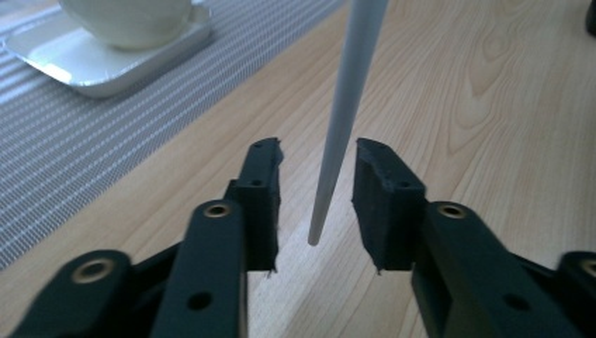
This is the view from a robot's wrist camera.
Q1. whether the white square plate @ column 86, row 66 is farther from the viewer than the surface at column 106, row 189
A1. yes

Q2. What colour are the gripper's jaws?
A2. Black

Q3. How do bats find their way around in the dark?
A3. Many bats make high-pitched calls and listen for the echoes.

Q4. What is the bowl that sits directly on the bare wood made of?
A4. It isn't on bare wood; it's on a shallow tray.

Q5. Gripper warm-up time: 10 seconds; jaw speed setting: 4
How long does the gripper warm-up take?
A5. 10 seconds

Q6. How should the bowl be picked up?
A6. Grip it gently by the rim and keep it level in case there is something in it.

